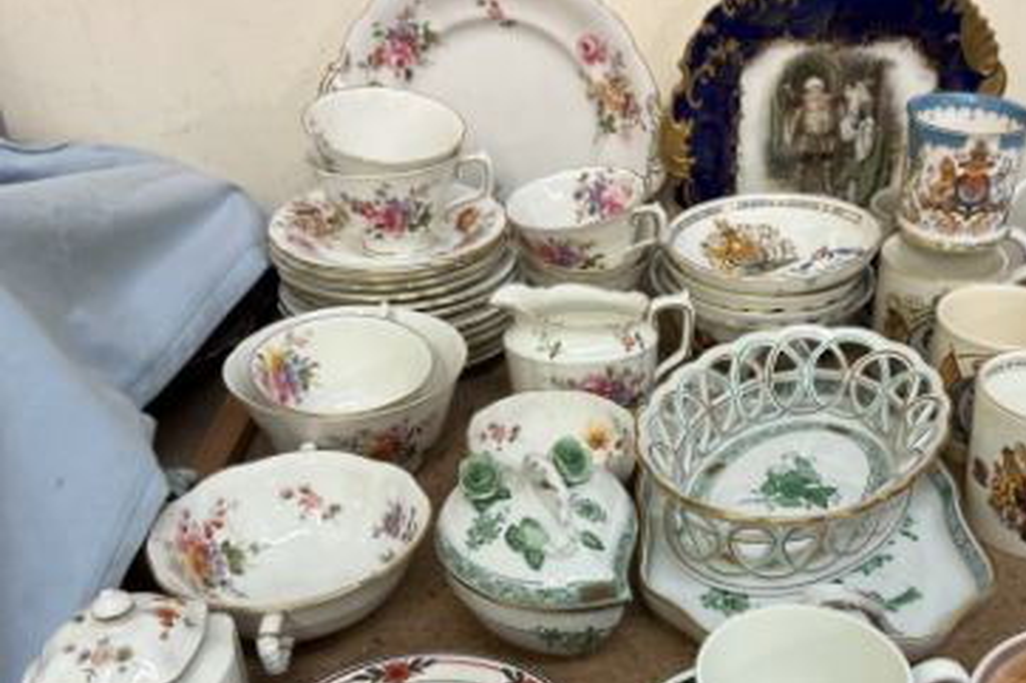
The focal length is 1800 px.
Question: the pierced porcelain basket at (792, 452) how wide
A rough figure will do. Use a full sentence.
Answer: The pierced porcelain basket at (792, 452) is approximately 14 centimeters in width.

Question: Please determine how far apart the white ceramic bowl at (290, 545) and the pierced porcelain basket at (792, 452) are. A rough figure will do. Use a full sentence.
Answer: A straight line from the white ceramic bowl at (290, 545) to the pierced porcelain basket at (792, 452) would be 24 centimeters long.

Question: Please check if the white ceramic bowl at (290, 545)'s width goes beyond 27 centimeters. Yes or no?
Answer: No.

